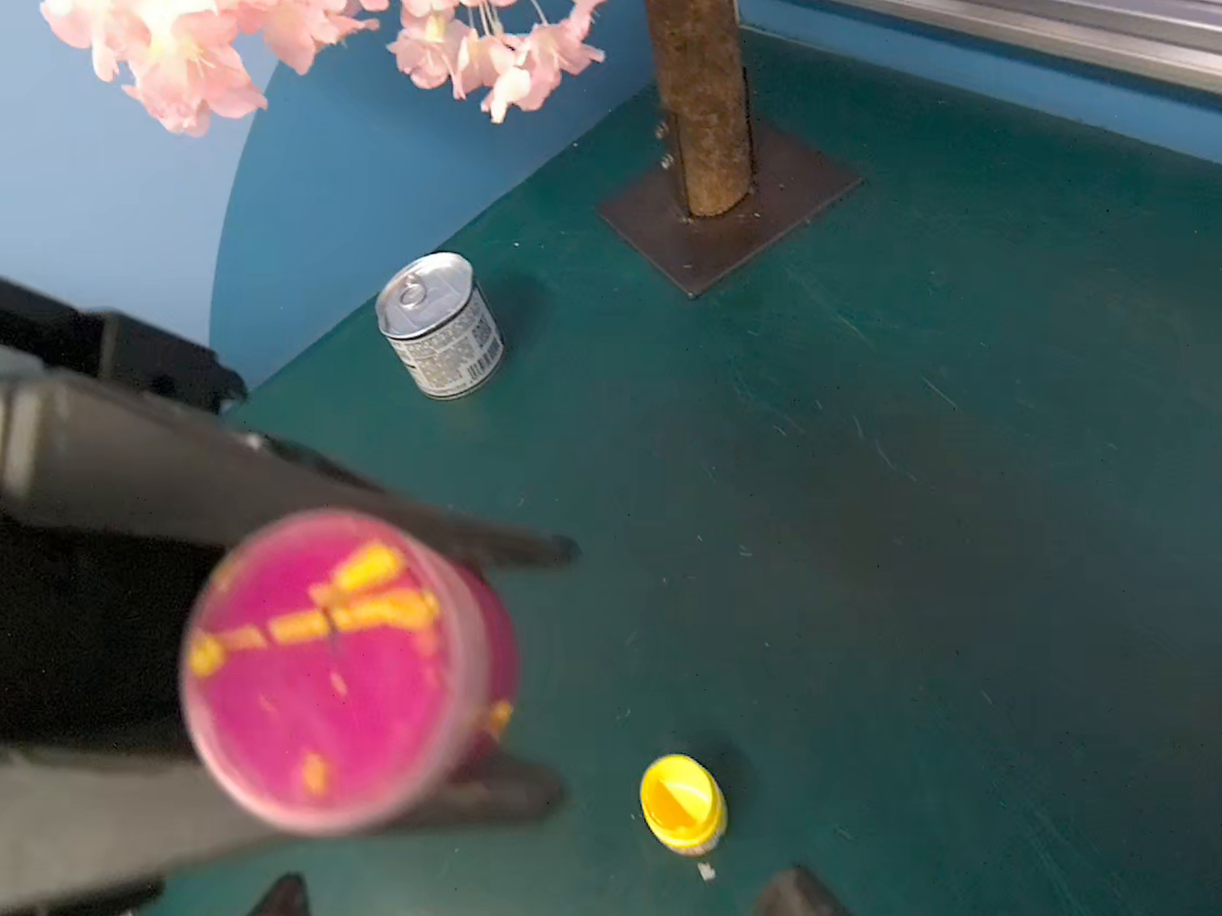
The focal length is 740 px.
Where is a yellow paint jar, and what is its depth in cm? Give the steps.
Position in the image: (682, 794)
Edges: (654, 834), (711, 777)
Size in pixels = sqrt((711 - 654)^2 + (834 - 777)^2) = 81 px
True size: about 3.3 cm
Distance from the camera = focal length * true size / size in pixels = 740 * 3.3 / 81 = 30.1 cm
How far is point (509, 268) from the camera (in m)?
0.602
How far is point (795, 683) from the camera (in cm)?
35.1
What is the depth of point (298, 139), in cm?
57.4
